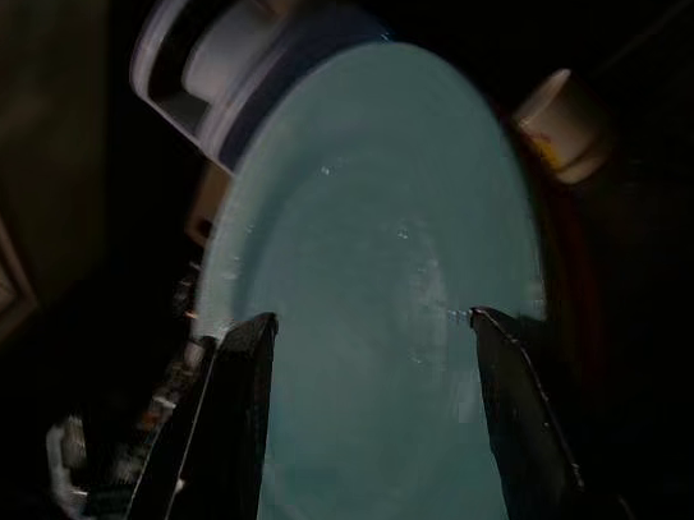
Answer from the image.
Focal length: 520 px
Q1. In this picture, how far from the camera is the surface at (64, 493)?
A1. 0.245 metres

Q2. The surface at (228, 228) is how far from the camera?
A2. 0.260 metres

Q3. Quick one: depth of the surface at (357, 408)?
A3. 0.173 metres

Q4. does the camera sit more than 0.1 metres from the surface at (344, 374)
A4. yes

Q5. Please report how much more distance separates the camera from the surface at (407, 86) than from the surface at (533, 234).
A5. 0.052 metres

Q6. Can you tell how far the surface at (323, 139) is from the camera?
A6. 0.213 metres

